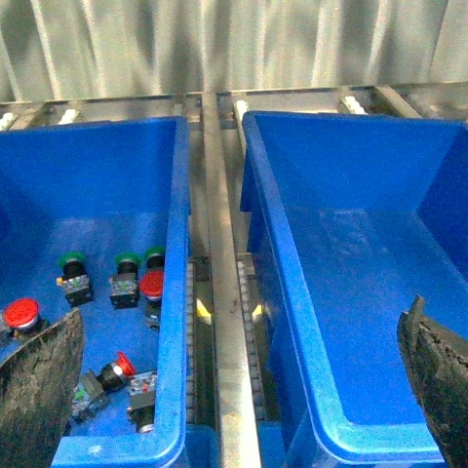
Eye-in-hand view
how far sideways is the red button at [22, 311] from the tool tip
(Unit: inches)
left by 9.3

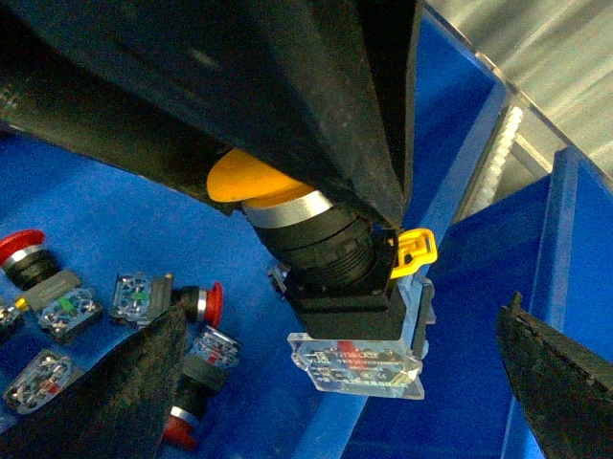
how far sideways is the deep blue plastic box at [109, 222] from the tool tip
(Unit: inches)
left by 6.8

